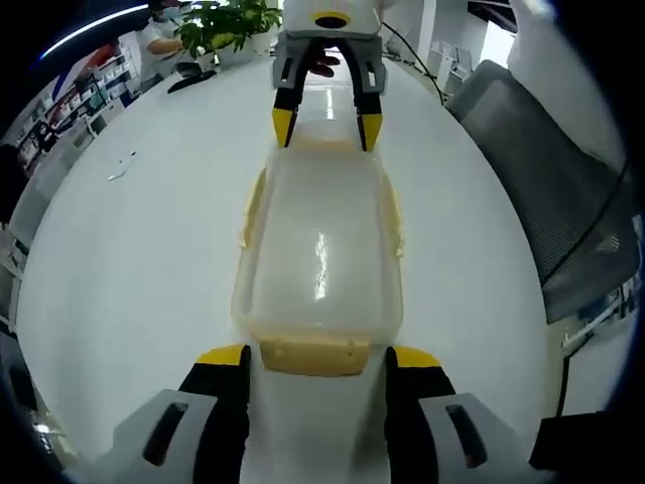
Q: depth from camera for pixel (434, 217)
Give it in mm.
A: approx. 172 millimeters
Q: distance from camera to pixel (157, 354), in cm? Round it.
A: approx. 11 centimeters
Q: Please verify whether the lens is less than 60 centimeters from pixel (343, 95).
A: yes
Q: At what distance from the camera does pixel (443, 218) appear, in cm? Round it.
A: approx. 17 centimeters
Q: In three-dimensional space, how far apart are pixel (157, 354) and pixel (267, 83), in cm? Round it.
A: approx. 49 centimeters
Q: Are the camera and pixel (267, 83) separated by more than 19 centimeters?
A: yes
